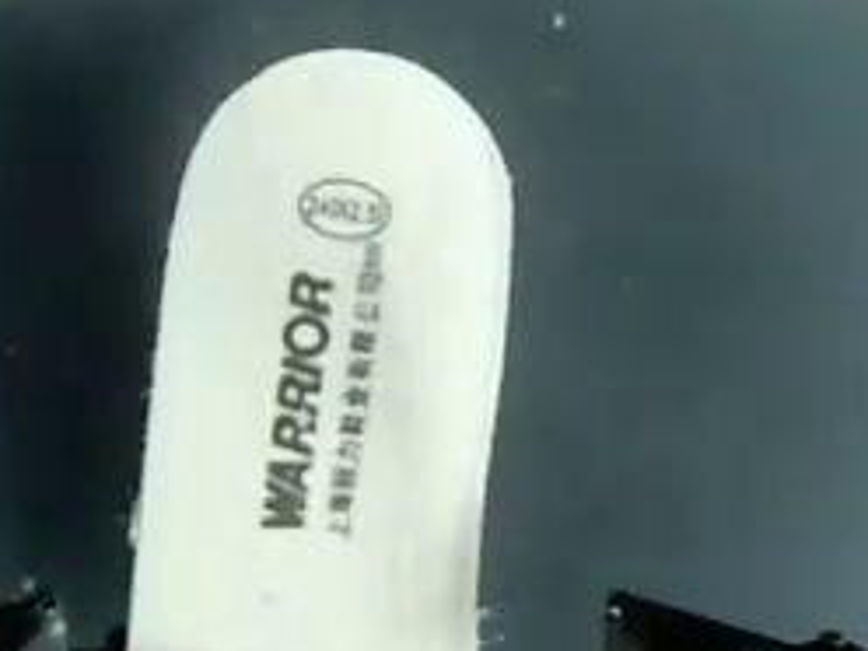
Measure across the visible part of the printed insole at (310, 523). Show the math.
Actual size: about 6.9 cm
Edges: (135, 513), (481, 534)
Size in the image = sqrt((481 - 135)^2 + (534 - 513)^2) = 347 px
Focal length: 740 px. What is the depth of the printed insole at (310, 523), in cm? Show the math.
Distance from the camera = focal length * actual size / size in the image = 740 * 6.9 / 347 = 14.7 cm
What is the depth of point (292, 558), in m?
0.144
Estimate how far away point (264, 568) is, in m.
0.144
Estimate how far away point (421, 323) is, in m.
0.141
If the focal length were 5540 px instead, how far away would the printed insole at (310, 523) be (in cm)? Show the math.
Distance from the camera = focal length * actual size / size in the image = 5540 * 6.9 / 347 = 110.2 cm
